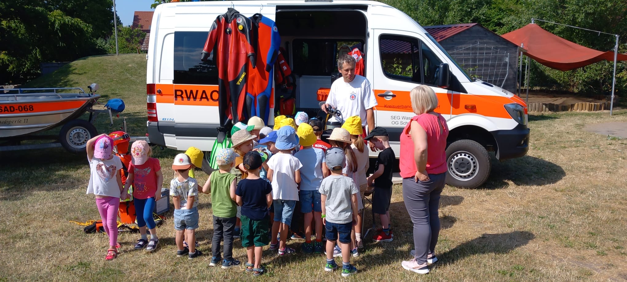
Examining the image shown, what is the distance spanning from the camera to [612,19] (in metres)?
17.4

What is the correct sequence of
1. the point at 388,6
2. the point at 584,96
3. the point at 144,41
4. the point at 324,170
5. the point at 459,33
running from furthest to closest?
1. the point at 144,41
2. the point at 584,96
3. the point at 459,33
4. the point at 388,6
5. the point at 324,170

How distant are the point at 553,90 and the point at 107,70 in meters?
22.1

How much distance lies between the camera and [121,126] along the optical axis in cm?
1209

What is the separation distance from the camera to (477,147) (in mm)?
6199

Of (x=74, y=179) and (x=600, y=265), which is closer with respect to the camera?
(x=600, y=265)

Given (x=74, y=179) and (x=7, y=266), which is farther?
(x=74, y=179)

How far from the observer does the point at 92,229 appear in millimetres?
4891

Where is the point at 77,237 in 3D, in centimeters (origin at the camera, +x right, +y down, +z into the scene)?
(-252, 103, 479)

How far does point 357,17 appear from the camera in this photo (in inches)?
316

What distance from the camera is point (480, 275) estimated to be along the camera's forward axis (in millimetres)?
3898

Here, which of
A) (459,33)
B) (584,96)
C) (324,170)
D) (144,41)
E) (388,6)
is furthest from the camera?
(144,41)

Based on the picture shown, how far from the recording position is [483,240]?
471 centimetres

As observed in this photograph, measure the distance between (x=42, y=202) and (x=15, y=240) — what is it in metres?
1.26

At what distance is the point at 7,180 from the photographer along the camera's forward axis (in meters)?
7.02

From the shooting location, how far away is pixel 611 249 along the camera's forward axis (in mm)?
4473

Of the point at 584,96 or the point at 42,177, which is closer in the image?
the point at 42,177

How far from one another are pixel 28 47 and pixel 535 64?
20.7m

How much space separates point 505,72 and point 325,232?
11.3m

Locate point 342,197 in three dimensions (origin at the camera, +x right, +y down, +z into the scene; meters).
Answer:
(0.24, 0.46, 3.70)

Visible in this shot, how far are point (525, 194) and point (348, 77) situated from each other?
324cm

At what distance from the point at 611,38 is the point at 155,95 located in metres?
17.9

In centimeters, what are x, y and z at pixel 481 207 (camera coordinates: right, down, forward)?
(215, 85, 574)
